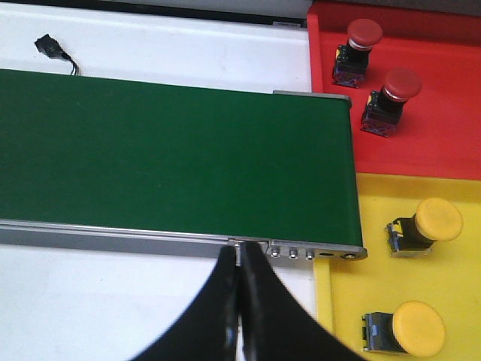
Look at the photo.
### Suppose you drive the end effector forward by 20 cm. Would you still come up short of the red tray at 436,105? Write 1 for yes and 0 for no.
1

### What move in the plane at right angles to the fingers makes the tool tip face the yellow tray at 376,300 head-on?
right by 12 cm; down by 16 cm

### Measure the sideways offset of the small black connector at 51,47 from the jaws.
left by 23 cm

